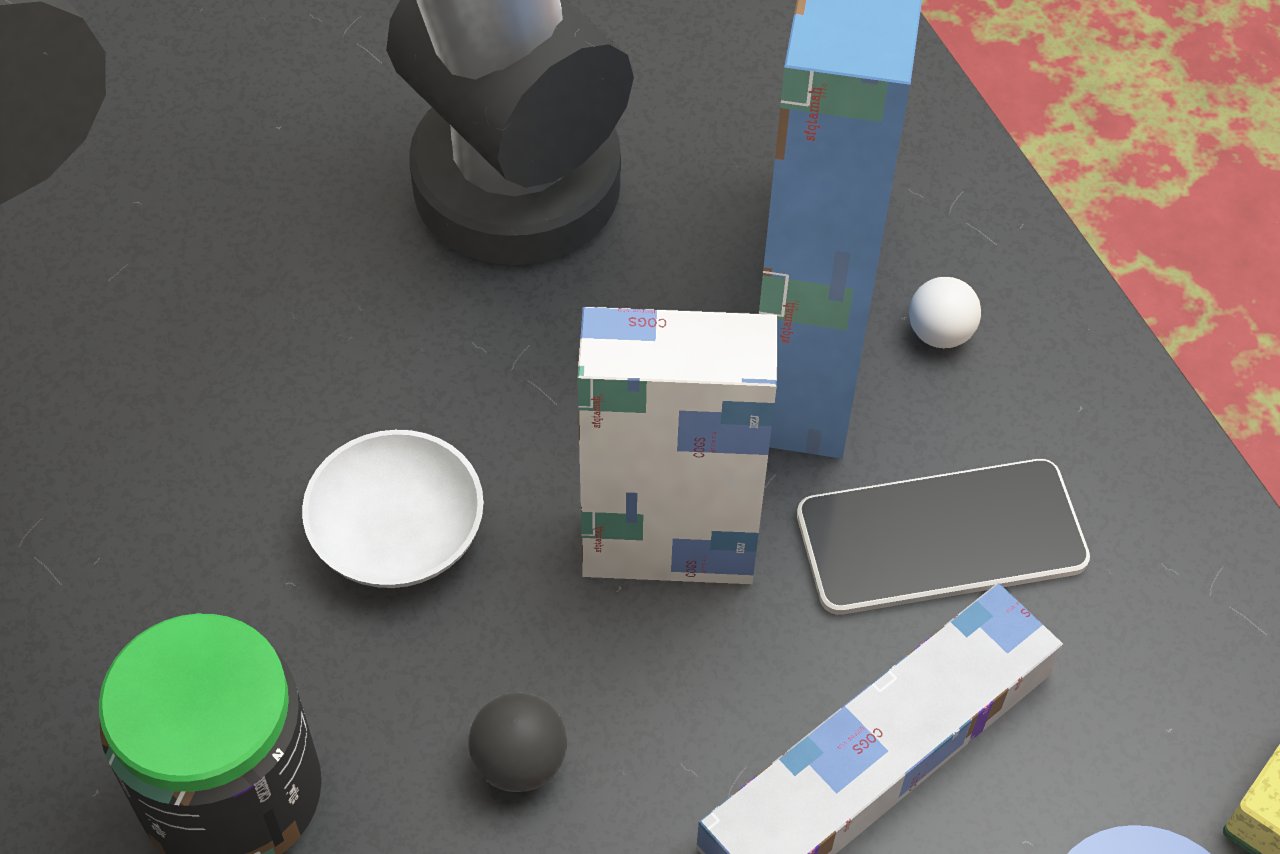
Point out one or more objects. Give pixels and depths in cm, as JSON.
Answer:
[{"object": "jar", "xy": [210, 738], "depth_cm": 87.0}, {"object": "phone", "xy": [941, 536], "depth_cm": 104.8}]

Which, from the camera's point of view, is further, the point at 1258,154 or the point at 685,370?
the point at 1258,154

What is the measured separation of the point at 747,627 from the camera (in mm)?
1027

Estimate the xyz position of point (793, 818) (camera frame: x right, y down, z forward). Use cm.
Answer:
(7.2, 18.3, 93.2)

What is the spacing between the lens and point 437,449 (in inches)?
41.66

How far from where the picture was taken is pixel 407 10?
107.8 centimetres

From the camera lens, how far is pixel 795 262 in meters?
0.949

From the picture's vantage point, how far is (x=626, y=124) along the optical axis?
3.982 ft

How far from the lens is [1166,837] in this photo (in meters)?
0.963

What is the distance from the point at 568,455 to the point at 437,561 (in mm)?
98

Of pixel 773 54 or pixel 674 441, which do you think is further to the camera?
pixel 773 54

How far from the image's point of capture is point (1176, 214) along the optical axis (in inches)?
89.81

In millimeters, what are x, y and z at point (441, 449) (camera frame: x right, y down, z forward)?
(-105, 12, 1056)

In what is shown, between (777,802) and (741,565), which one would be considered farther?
(741,565)

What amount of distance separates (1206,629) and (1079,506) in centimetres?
9.3

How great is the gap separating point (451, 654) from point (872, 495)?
238 mm

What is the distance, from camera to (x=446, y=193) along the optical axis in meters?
1.137

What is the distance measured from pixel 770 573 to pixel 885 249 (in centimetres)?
22.9
